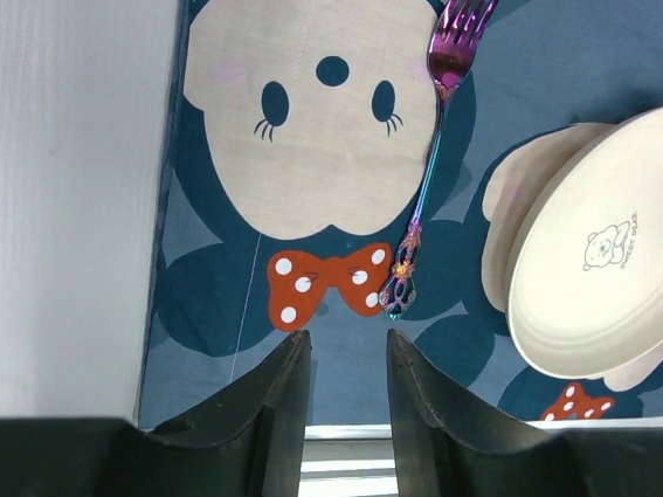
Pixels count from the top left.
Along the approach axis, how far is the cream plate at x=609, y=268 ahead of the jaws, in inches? 5.6 inches
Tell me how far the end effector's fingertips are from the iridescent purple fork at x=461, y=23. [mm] 170 millimetres
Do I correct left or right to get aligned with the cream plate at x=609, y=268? right
